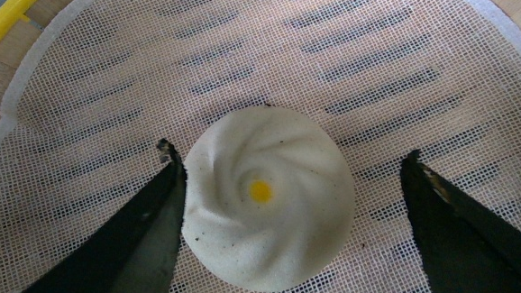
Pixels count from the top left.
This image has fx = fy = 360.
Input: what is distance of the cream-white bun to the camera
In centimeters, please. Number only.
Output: 9.7
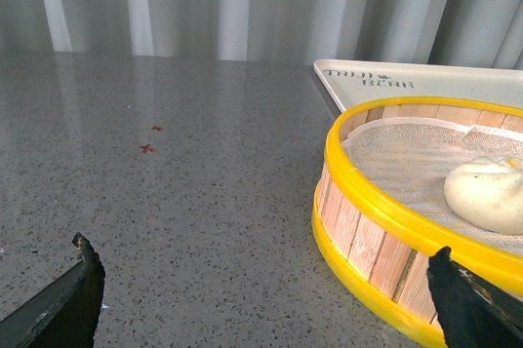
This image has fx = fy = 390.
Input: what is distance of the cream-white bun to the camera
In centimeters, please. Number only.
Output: 23.6
